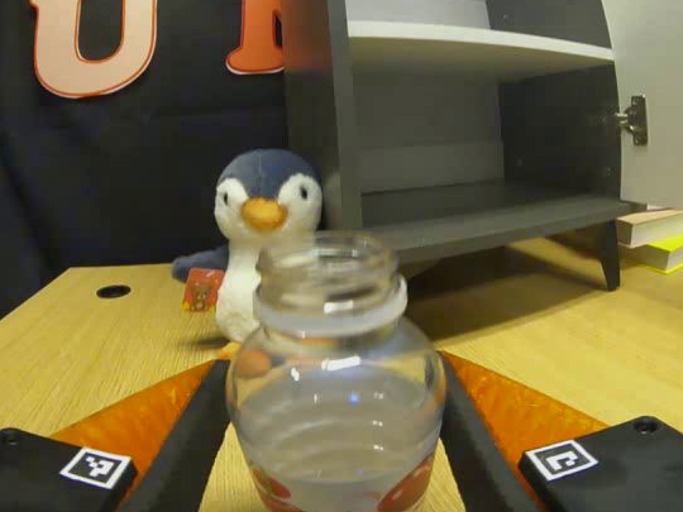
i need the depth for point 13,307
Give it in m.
0.679 m
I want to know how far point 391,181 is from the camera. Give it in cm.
58.0 cm
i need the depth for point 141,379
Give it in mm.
340 mm
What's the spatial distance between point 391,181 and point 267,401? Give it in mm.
515 mm
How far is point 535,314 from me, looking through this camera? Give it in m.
0.434 m
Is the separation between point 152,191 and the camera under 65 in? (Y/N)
Y
